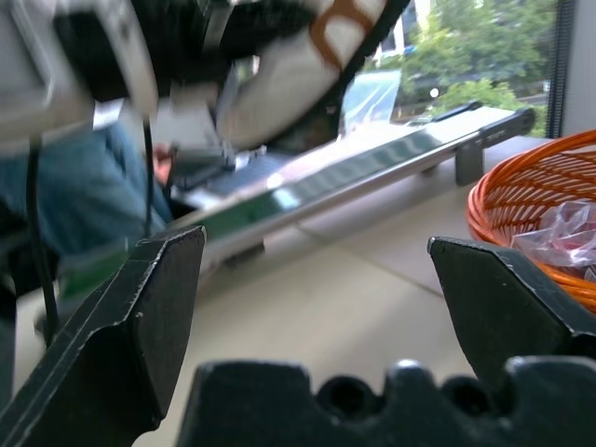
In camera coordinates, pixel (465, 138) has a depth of 18 in.
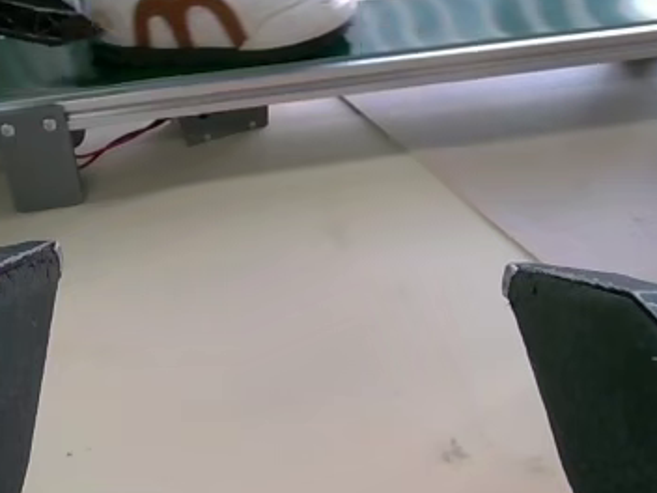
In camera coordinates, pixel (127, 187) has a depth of 16 in.
